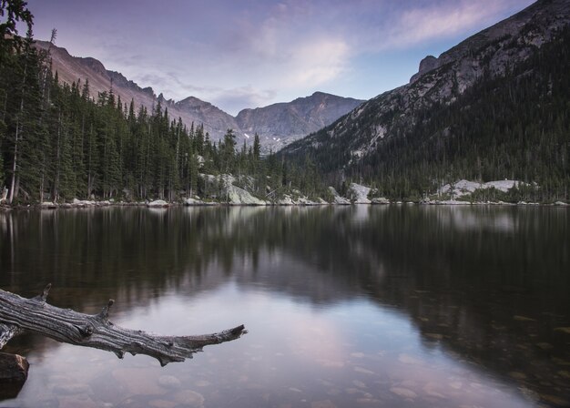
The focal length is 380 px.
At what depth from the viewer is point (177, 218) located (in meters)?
55.6

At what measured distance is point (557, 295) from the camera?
47.6ft

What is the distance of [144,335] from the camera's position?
6910 millimetres

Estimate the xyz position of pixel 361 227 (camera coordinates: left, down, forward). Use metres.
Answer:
(-9.81, 2.96, 48.19)

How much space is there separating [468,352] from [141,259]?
58.6 feet

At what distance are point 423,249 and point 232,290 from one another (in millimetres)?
16931

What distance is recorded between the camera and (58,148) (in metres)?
67.6

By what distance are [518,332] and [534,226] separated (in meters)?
45.6

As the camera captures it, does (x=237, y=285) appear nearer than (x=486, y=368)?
No

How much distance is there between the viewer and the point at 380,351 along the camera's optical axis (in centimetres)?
918

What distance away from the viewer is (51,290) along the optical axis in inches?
548

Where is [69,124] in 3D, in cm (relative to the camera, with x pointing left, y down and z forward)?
(4359, -1613, 7650)

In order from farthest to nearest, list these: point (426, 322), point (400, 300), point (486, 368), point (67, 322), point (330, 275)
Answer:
1. point (330, 275)
2. point (400, 300)
3. point (426, 322)
4. point (486, 368)
5. point (67, 322)

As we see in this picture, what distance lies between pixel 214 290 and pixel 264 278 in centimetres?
336

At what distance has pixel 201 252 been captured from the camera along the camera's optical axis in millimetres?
24953

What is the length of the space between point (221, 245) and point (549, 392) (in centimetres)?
2388

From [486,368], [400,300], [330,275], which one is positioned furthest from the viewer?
[330,275]

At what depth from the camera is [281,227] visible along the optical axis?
152 feet

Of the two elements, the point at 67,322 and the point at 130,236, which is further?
the point at 130,236

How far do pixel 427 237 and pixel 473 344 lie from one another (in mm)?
27548

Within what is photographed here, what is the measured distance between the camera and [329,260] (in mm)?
23375

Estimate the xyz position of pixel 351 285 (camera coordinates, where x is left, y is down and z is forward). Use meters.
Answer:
(-2.93, 3.57, 16.56)

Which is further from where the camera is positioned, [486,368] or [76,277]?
[76,277]
